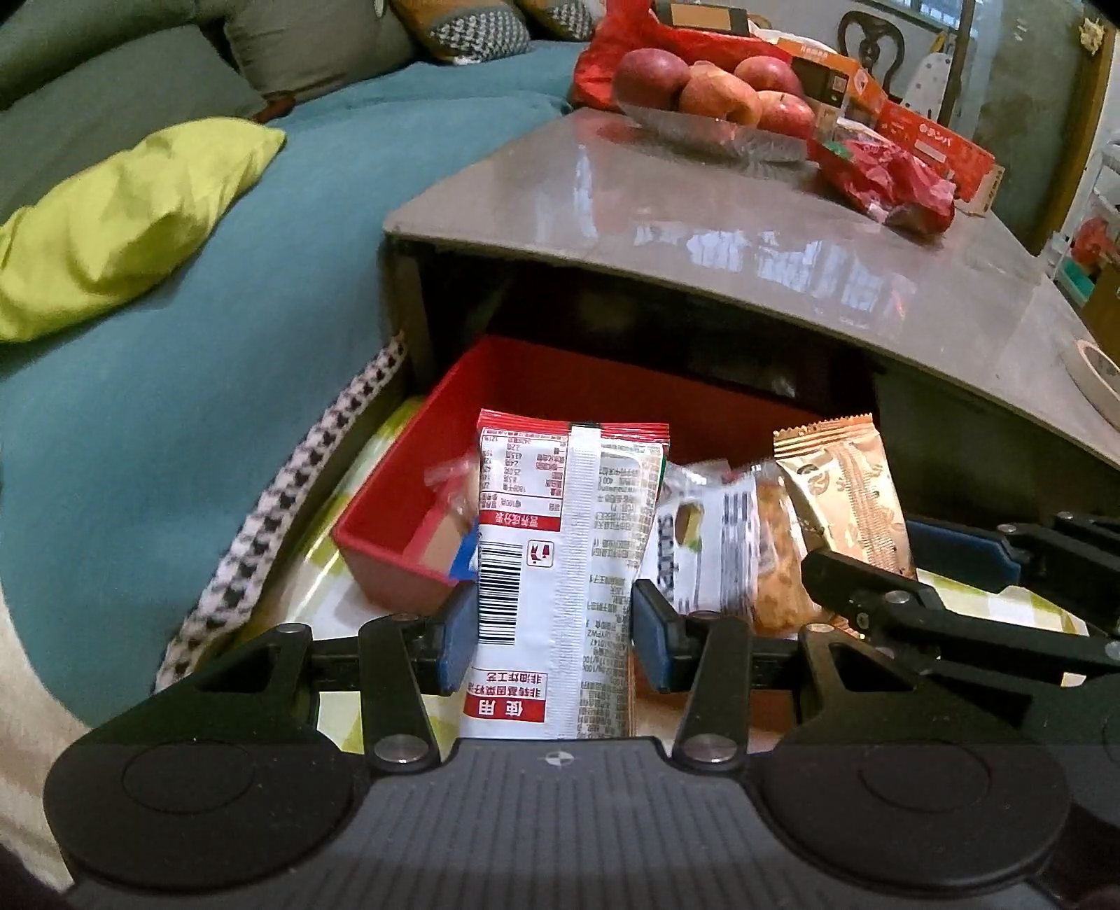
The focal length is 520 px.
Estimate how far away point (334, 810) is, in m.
0.046
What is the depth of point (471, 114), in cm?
48.9
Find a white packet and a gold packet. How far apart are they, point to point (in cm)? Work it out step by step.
White packet: at (565, 497), depth ≈ 16.0 cm
Gold packet: at (834, 463), depth ≈ 16.2 cm
Gap across the image ≈ 9.3 cm
Depth gap = 16.2 - 16.0 = 0.2 cm
Distance = √(gap across the image² + depth gap²) = √(9.3² + 0.2²) = 9.3 cm
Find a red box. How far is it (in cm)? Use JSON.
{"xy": [386, 526], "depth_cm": 29.5}
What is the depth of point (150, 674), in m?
0.184
